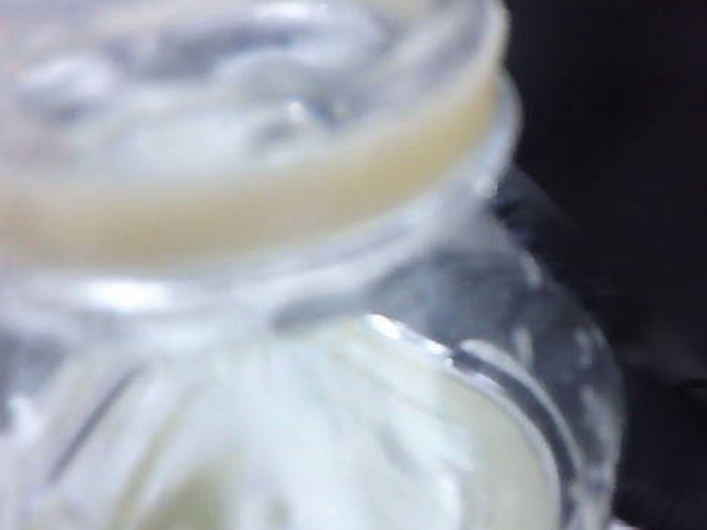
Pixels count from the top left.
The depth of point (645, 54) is 8.9 in.
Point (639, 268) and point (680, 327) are 1.1 in apart.
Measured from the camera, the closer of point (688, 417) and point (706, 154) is point (706, 154).
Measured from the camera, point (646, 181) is 9.4 in away.
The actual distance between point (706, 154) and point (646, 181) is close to 0.9 in.
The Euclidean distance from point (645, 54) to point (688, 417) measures 6.3 in.
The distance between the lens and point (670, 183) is 9.2 in.
